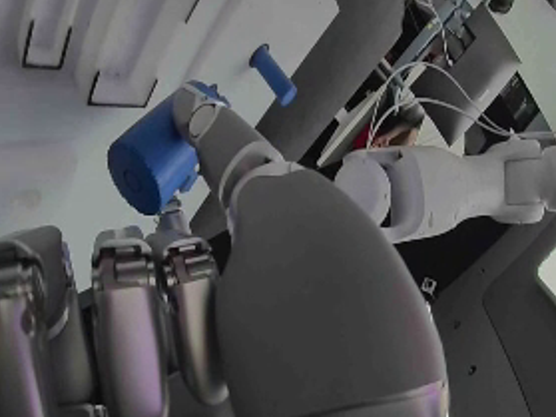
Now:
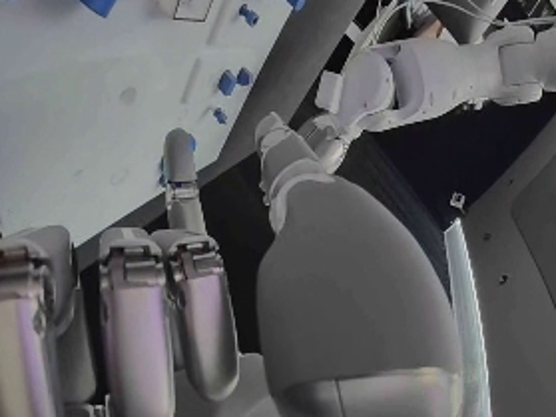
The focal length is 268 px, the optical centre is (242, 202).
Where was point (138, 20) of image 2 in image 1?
[28, 104]
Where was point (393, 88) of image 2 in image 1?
[389, 203]
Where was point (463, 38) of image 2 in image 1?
[448, 135]
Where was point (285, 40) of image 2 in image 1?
[266, 129]
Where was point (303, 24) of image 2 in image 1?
[289, 112]
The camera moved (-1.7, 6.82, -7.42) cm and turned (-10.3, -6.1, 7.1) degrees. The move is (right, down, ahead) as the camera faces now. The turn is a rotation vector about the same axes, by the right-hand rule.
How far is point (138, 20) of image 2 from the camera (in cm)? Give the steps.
Same point in image 1: (28, 104)
Lens distortion: too large to triangulate
Estimated depth ≈ 18.6 cm
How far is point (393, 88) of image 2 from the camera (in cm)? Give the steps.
Same point in image 1: (389, 203)
Lens distortion: too large to triangulate
Estimated depth ≈ 37.0 cm
